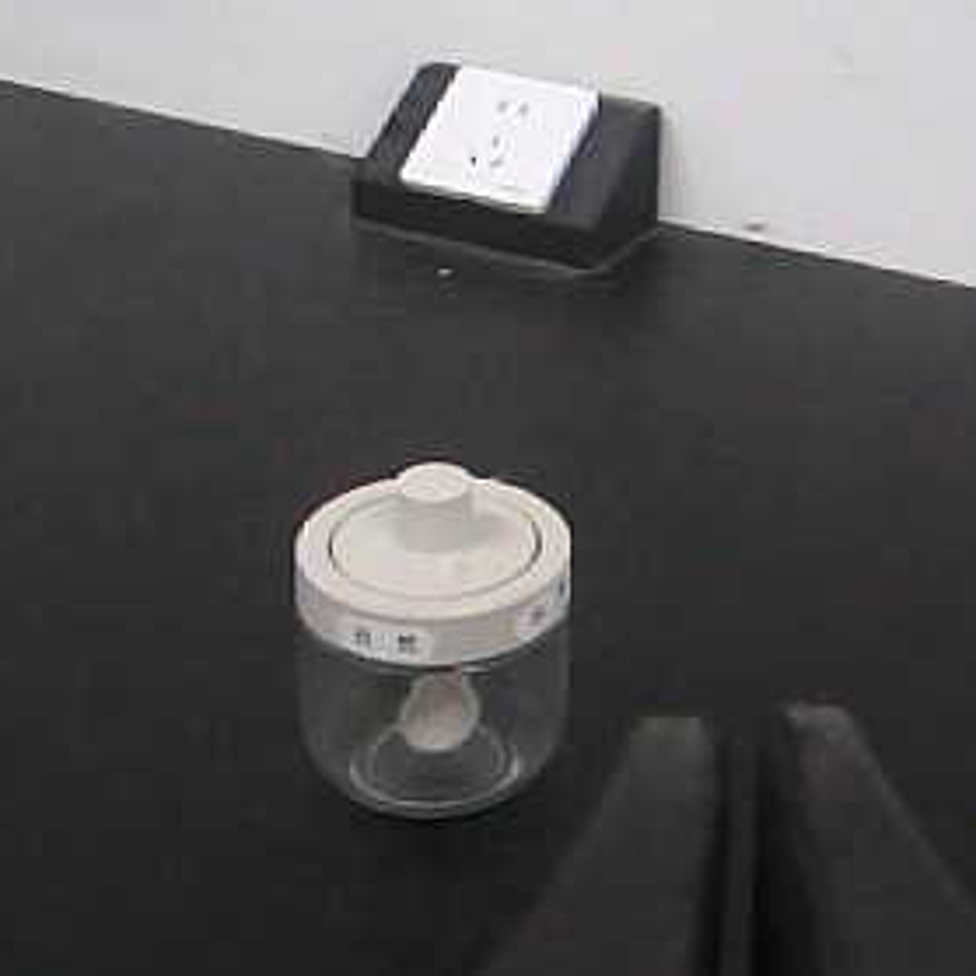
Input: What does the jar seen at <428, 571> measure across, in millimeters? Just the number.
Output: 75
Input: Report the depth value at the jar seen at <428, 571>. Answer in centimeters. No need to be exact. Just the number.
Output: 49
